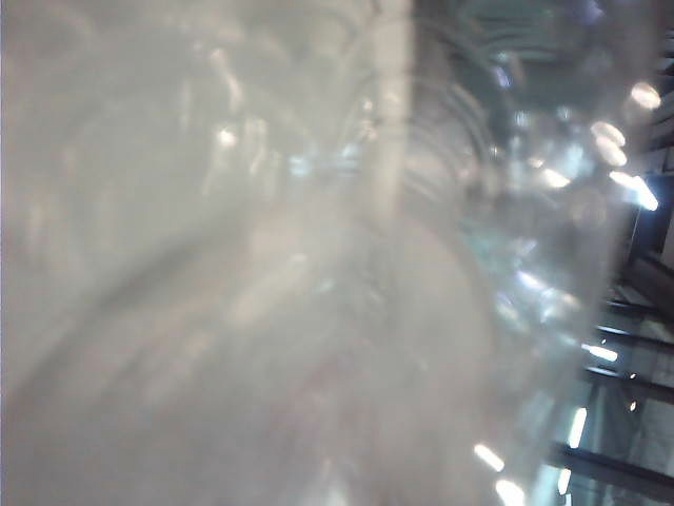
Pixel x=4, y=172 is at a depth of 15 cm.
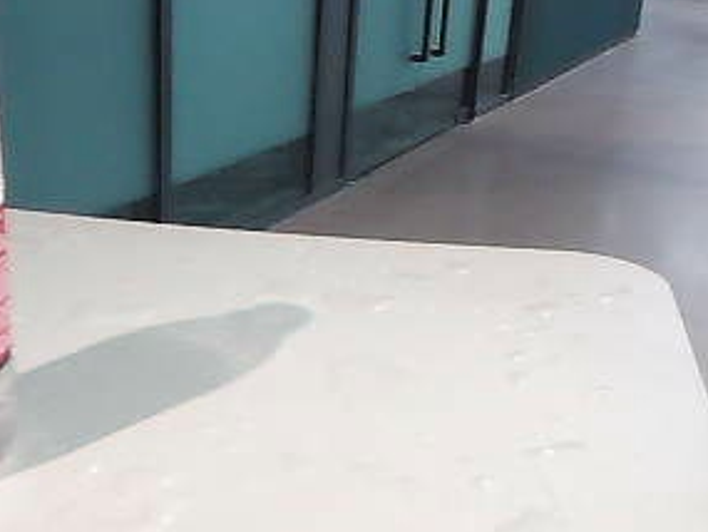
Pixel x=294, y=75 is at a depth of 353 cm.
